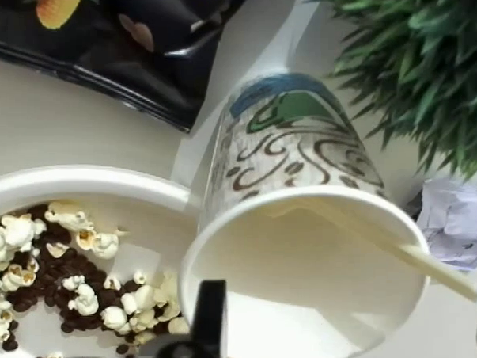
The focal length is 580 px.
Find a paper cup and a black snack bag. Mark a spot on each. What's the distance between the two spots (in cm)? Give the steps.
Paper cup: pixel (322, 291), depth: about 23.8 cm
Black snack bag: pixel (107, 18), depth: about 22.8 cm
Gap across the image: about 13.8 cm
Depth gap = 23.8 - 22.8 = 1.0 cm
Distance = sqrt(gap across the image^2 + depth gap^2) = sqrt(13.8^2 + 1.0^2) = 13.8 cm
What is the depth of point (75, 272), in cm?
34.2
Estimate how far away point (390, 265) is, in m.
0.212
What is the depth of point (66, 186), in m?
0.286
